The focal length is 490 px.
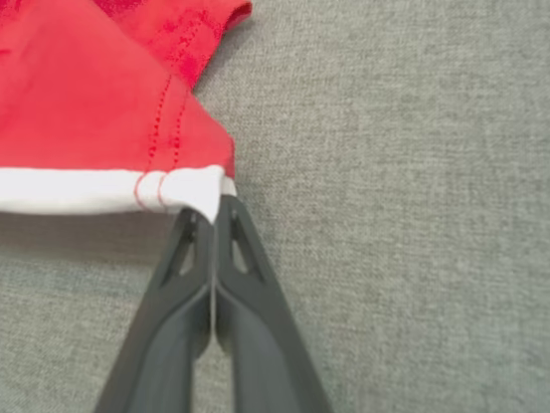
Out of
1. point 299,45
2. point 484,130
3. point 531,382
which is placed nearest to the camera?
point 531,382

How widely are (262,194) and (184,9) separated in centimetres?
7.5

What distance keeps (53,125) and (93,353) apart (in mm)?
69

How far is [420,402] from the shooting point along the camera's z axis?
0.106m

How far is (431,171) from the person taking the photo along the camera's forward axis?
0.123 m

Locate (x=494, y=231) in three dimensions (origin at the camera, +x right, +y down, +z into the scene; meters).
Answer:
(0.046, 0.005, 0.114)

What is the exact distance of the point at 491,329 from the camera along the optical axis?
0.351 ft

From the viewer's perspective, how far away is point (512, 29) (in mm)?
133

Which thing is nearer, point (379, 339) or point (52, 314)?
point (379, 339)

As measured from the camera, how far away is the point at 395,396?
0.107 meters

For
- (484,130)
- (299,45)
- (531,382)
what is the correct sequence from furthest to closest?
(299,45) → (484,130) → (531,382)

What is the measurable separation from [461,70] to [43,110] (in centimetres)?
12.1

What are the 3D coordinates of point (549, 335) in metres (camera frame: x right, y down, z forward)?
(0.052, 0.025, 0.104)

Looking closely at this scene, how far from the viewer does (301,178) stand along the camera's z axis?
0.428ft

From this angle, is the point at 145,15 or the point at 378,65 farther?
the point at 145,15

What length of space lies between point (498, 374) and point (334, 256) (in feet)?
0.128

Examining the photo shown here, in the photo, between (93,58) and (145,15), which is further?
(145,15)

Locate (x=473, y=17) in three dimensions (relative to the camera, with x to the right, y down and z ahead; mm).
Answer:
(53, -51, 138)

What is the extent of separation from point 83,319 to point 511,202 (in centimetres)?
11.0

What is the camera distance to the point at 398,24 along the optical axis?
0.470ft

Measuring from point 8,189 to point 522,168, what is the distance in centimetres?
12.9

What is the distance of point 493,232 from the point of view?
0.114 meters

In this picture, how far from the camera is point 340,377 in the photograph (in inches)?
4.37
